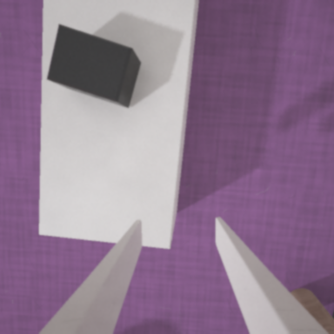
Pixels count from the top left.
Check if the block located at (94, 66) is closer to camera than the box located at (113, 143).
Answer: yes
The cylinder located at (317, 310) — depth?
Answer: The cylinder located at (317, 310) sits about 18.6 centimeters away.
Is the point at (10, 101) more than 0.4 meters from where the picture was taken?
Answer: no
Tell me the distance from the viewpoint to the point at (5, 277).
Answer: Close to 25.4 centimeters.
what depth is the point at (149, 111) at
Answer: Roughly 13.8 centimeters.
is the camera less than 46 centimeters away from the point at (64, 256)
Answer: yes
